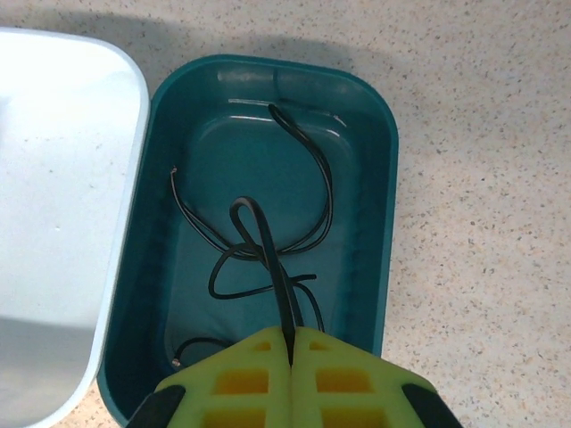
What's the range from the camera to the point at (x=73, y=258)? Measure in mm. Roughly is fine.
265
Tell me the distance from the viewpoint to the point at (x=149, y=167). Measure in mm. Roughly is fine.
226
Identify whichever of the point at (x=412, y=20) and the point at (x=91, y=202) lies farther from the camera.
point at (x=412, y=20)
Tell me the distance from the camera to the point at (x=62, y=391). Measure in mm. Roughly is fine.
227
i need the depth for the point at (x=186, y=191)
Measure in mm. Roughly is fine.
277
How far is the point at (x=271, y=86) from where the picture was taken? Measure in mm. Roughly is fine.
252
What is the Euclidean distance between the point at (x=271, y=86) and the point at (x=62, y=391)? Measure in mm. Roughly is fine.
251
